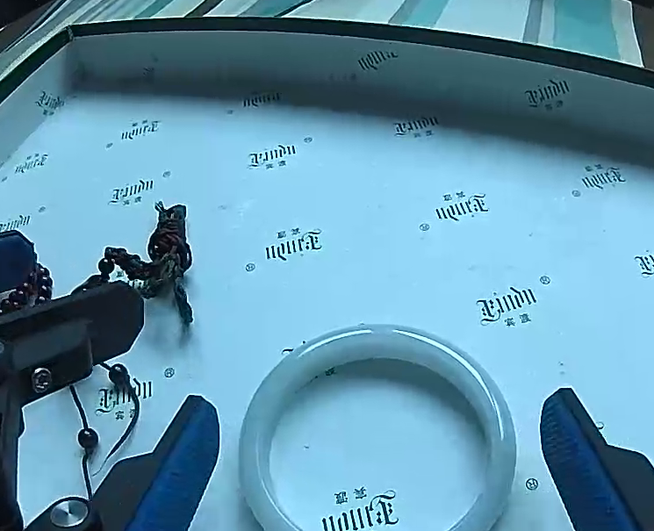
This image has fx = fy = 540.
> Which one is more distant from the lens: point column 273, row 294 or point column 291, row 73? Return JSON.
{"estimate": "point column 291, row 73"}
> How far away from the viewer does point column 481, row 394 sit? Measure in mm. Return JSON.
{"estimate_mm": 132}
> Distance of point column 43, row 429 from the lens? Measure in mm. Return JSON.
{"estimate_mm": 148}
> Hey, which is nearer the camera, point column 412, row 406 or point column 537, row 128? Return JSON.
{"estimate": "point column 412, row 406"}
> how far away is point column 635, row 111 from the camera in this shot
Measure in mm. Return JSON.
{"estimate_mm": 184}
